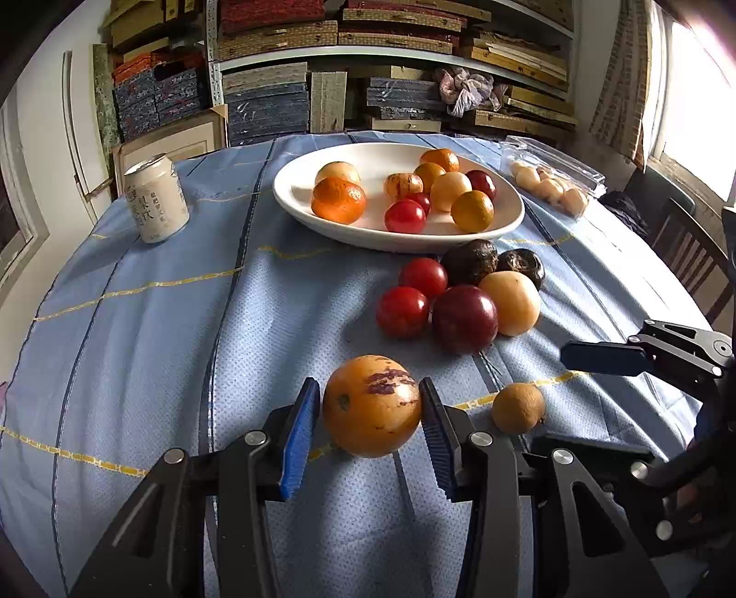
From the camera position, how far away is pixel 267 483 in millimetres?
62

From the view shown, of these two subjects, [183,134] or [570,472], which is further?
[183,134]

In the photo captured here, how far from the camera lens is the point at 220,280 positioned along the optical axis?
0.202 metres

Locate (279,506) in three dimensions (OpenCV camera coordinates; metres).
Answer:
(-0.041, 0.088, 0.102)

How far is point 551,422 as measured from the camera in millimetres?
130

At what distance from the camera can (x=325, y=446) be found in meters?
0.124

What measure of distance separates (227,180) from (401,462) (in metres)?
0.427

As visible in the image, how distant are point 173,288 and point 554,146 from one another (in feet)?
6.163

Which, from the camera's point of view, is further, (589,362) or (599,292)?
(599,292)

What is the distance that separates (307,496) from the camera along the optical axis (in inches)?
4.19

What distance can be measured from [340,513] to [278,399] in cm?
6.6

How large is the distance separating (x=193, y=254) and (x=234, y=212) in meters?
0.078

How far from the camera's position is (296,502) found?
0.342 ft

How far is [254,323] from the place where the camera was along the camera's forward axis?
166 mm

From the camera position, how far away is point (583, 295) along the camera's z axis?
20.7 cm

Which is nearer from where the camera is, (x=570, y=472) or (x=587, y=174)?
(x=570, y=472)

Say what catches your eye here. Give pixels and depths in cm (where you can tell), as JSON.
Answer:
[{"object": "wooden chair", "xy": [689, 257]}, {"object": "pale yellow fruit", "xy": [510, 303], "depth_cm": 15.9}, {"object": "white oval dish", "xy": [294, 202]}, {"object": "dark red plum", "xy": [465, 317], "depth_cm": 14.4}, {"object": "drink can", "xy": [156, 202], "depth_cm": 21.1}]

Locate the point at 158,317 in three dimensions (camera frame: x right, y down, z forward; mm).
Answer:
(-162, 3, 174)
